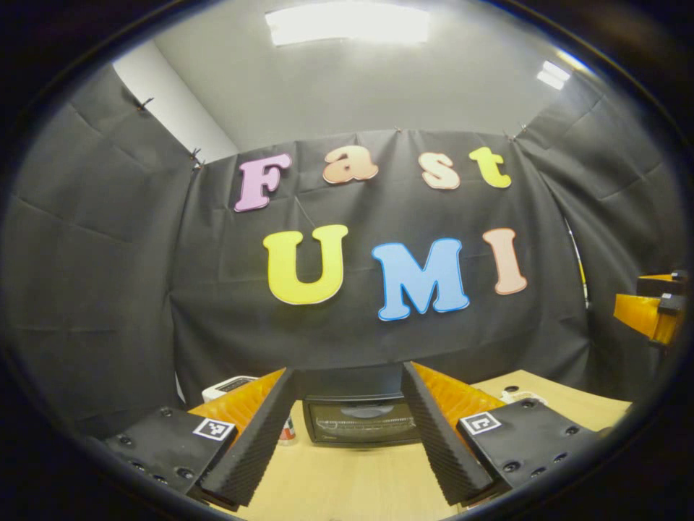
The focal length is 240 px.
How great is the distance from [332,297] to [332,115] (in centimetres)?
228.7

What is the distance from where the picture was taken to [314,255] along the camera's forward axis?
2.964ft

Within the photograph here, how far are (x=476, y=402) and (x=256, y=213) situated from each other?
1086 mm

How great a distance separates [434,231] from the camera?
35.12 inches

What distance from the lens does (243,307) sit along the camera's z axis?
847mm

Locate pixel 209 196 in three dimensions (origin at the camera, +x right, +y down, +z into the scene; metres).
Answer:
(-0.733, -0.396, 1.037)

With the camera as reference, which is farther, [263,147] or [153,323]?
[263,147]

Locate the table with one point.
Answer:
[340,484]

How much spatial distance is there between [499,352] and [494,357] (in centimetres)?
3.0

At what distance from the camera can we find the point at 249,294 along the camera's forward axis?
0.86 metres

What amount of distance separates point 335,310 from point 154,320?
75.4 centimetres

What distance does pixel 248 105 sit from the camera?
182.3cm

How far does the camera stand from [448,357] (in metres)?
0.76

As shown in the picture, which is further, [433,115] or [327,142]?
[433,115]

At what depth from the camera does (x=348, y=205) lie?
95.4 cm

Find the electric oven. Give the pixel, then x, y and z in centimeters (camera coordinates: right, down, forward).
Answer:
(361,420), at (3.7, 42.5, 42.2)

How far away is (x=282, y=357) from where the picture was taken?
2.642 ft

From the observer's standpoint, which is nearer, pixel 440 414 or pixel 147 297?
pixel 440 414

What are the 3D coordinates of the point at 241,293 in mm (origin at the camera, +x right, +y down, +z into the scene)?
(-428, 150, 863)
